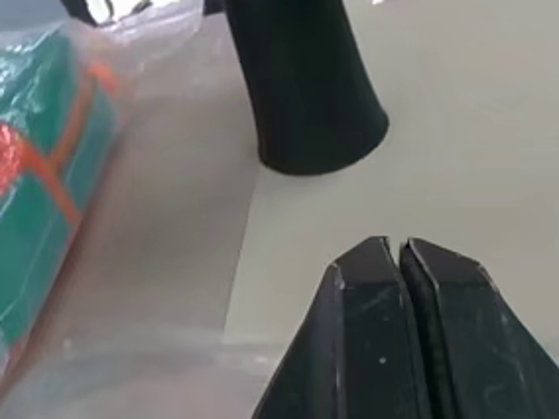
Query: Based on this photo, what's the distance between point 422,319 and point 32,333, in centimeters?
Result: Looks like 32.7 centimeters.
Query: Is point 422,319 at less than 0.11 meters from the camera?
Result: Yes.
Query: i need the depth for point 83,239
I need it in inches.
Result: It's 16.6 inches away.
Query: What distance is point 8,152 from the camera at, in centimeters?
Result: Estimated at 36.8 centimeters.
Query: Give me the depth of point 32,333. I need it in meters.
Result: Roughly 0.372 meters from the viewpoint.
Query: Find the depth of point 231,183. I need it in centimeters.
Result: It's about 43.0 centimeters away.
